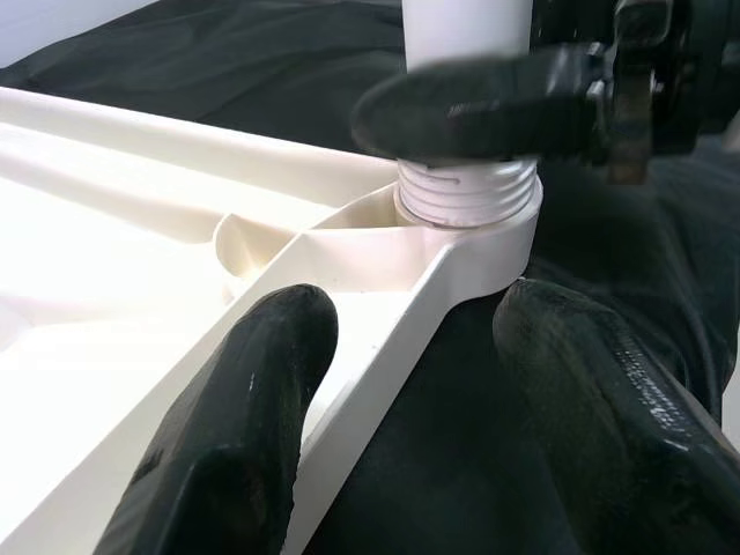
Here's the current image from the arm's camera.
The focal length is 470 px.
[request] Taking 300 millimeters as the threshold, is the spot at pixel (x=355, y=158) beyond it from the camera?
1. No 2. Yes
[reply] 1
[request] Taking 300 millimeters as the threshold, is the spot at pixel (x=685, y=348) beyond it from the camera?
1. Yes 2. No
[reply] 2
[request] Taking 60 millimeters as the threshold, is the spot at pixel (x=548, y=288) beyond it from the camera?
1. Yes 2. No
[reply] 1
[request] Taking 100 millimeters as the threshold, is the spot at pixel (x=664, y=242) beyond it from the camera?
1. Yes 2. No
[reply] 1
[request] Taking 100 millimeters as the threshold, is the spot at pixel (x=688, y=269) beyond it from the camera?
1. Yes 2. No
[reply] 1
